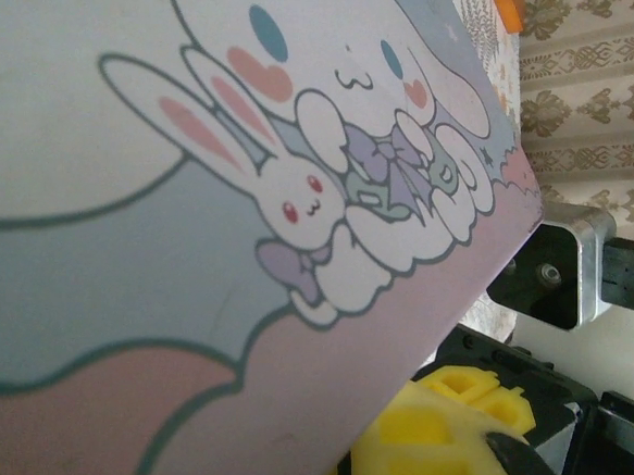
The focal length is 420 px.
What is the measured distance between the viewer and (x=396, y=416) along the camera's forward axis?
71mm

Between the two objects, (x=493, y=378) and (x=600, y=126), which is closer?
(x=493, y=378)

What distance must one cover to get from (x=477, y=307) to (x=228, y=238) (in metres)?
0.453

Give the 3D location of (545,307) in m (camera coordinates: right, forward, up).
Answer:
(0.087, 0.161, -0.026)

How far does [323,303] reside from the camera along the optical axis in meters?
0.063

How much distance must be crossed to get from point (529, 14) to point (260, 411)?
2.451ft

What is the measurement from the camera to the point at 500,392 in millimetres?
150

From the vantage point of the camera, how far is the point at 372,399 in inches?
2.63

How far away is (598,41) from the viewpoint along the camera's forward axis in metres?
0.580

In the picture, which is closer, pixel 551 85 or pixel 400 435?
pixel 400 435

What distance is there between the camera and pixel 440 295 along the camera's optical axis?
0.082 metres

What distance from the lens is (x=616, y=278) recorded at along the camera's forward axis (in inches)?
5.71

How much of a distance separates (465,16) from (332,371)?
44.7 centimetres

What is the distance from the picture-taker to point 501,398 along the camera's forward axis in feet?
0.481

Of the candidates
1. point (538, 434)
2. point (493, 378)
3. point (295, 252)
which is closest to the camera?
point (295, 252)

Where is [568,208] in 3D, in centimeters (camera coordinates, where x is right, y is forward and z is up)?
(9.1, 15.3, 1.1)

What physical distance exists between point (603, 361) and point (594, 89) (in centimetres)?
57.6

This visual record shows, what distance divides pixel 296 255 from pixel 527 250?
0.422 ft

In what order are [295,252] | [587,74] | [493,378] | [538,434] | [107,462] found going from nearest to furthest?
[107,462] < [295,252] < [538,434] < [493,378] < [587,74]

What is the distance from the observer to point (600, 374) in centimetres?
16.1

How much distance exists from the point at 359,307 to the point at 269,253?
0.058 ft

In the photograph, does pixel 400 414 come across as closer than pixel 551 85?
Yes

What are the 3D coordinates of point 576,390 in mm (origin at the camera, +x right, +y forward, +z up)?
(92, 149, -54)
